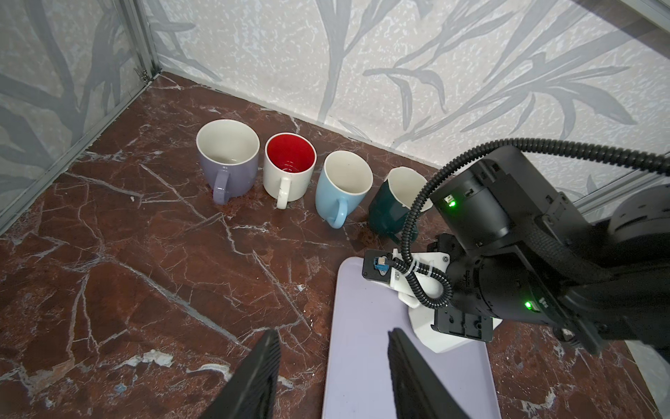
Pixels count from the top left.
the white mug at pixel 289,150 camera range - 424 millimeters.
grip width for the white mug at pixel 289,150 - 77 millimeters.
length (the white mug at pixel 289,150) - 121 millimeters.
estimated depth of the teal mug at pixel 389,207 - 379 millimeters.
